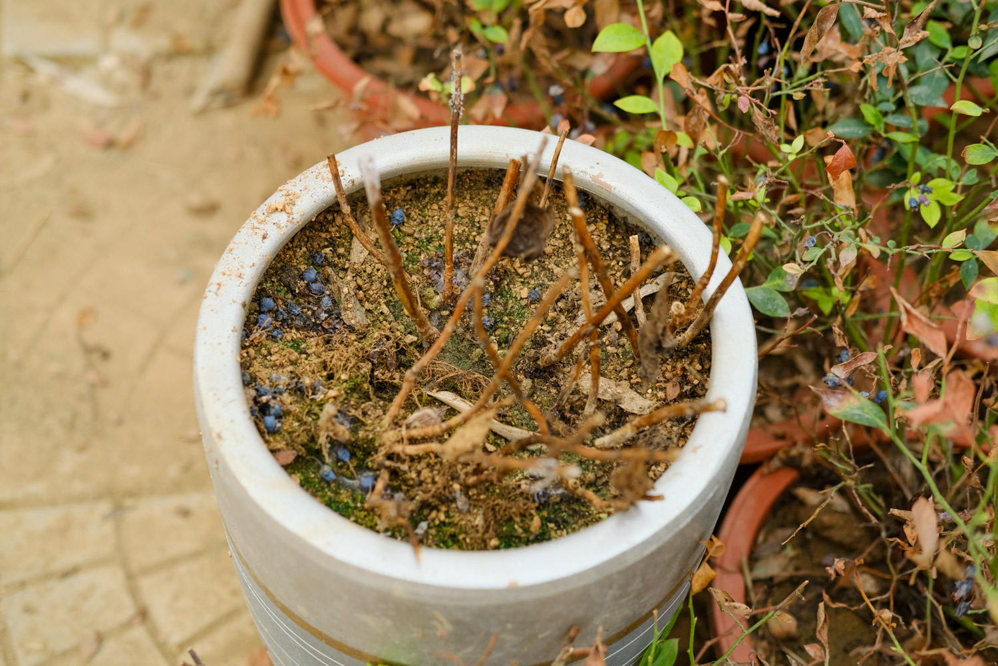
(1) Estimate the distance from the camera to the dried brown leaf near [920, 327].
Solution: Approximately 63.5 cm
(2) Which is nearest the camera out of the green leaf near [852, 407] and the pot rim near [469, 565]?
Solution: The pot rim
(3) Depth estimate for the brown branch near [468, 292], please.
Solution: Approximately 61.0 cm
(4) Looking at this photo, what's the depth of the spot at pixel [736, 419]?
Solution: Approximately 62.7 cm
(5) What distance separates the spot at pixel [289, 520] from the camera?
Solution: Approximately 59.4 cm
